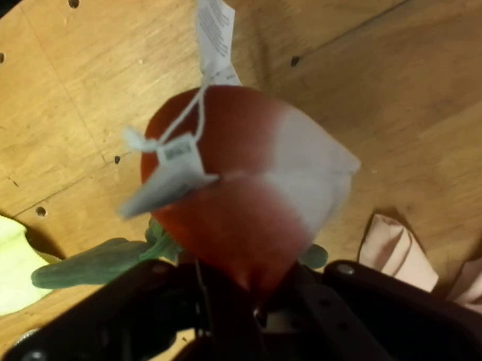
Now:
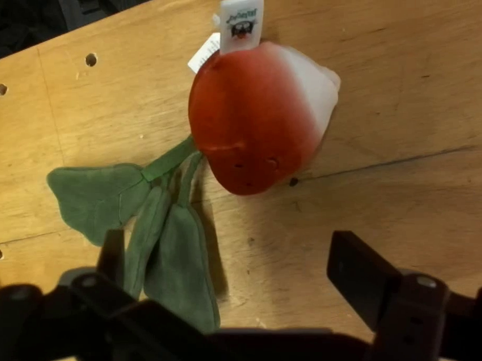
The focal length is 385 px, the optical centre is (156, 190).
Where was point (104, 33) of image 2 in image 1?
out of view
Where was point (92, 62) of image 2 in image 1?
[75, 4]
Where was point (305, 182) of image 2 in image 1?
[306, 57]
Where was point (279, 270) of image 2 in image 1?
hidden
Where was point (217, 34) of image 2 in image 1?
out of view
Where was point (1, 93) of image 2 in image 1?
[0, 61]
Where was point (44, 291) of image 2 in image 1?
[93, 232]
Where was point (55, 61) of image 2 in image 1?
[41, 13]
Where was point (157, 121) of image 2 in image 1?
[152, 43]
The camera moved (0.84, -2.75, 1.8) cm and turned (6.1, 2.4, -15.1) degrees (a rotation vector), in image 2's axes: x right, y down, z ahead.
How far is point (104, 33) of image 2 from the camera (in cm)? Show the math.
Match in image 1: out of view, so can't triangulate
Estimated depth: about 27.6 cm
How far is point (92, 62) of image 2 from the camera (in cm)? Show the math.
Match in image 1: (75, 4)
Lens distortion: small
Corrected for the turn = (75, 4) rotated by (-6.1, -2.4, 15.1) degrees = (107, 35)
Disparity in y = 35 - 62 = -27 px
Pixels from centre = 35 - 190 = -155 px
Depth = (focal length * move down - pixels from centre * move ahead) / disparity = (385 * (-2.75) - (-155) * 1.8) / (-27) = (-1058.75 - (-279)) / (-27) = -779.75 / (-27) = 28.9 cm
